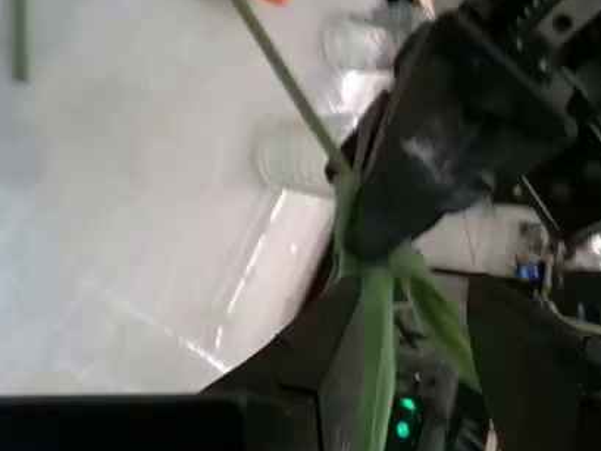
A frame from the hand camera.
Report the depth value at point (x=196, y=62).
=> approx. 340 millimeters
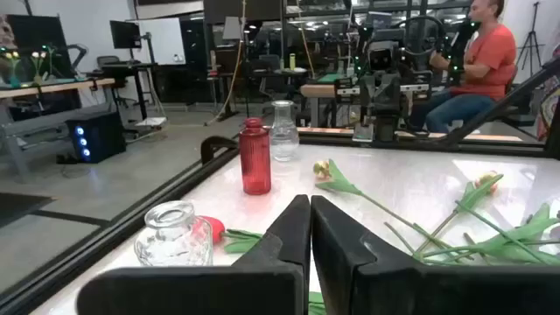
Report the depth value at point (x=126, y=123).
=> approx. 4218 millimeters
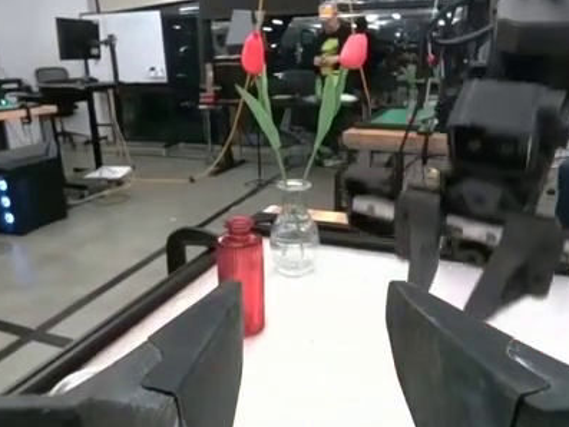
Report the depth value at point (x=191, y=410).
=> approx. 62 millimeters
